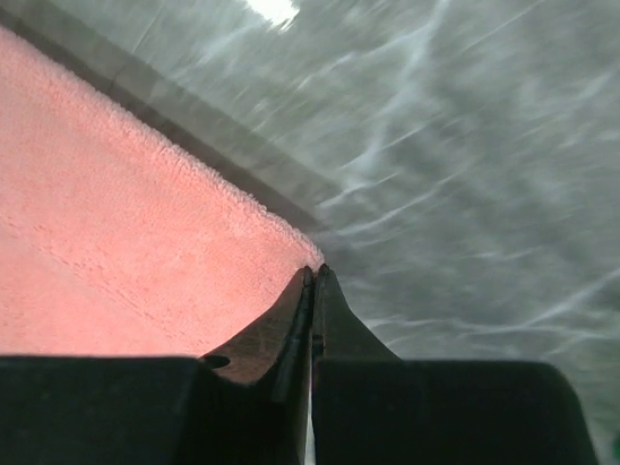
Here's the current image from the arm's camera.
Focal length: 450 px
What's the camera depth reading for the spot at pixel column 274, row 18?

6 inches

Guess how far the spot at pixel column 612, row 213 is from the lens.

7 inches

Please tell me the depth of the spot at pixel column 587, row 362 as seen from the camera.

8 inches

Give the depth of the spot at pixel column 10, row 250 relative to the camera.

7 inches

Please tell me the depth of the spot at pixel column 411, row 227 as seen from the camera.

7 inches

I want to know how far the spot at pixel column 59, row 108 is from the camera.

6 inches

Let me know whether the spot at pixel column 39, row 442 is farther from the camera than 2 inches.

No

